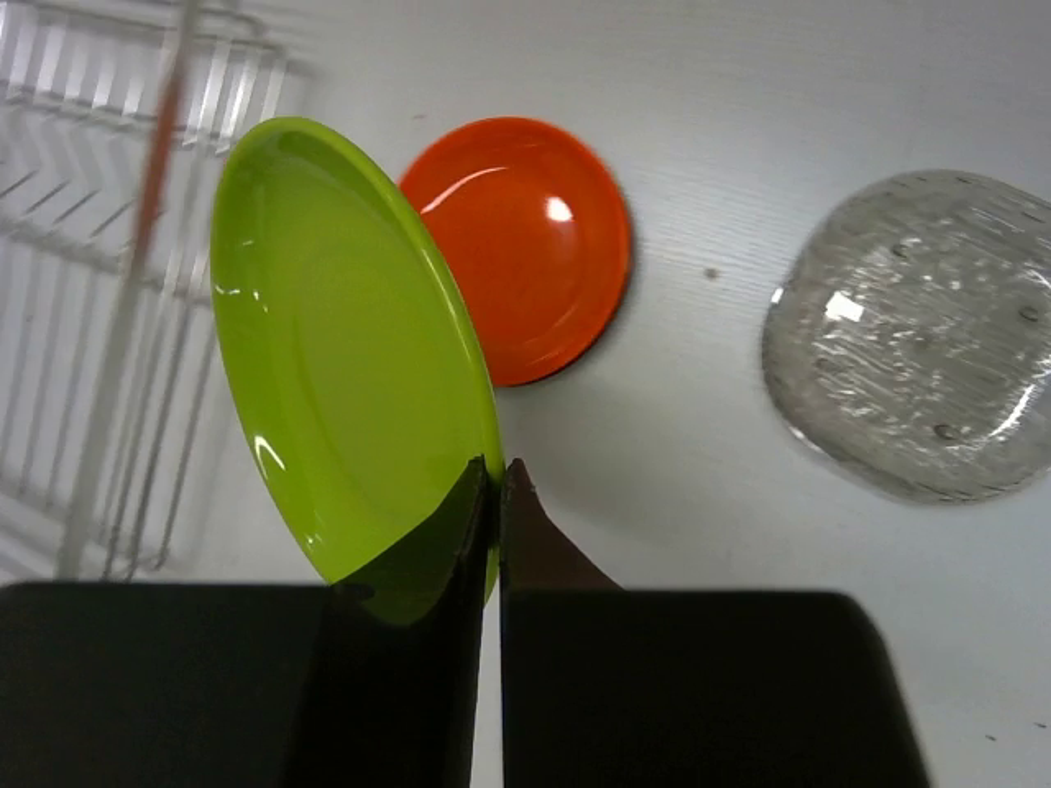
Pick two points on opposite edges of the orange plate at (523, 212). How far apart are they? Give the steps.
Real span ~ 14.6 cm
Edges: (477, 121), (586, 350)
Span in pixels = sqrt((586 - 477)**2 + (350 - 121)**2) = 254 px
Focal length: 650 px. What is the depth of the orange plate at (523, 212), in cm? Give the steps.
Depth = focal length * real span / span in pixels = 650 * 14.6 / 254 = 37.4 cm
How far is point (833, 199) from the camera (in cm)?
32.7
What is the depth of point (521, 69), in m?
0.381
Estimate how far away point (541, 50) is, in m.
0.377
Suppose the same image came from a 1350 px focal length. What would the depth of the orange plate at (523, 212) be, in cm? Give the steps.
Depth = focal length * real span / span in pixels = 1350 * 14.6 / 254 = 77.6 cm
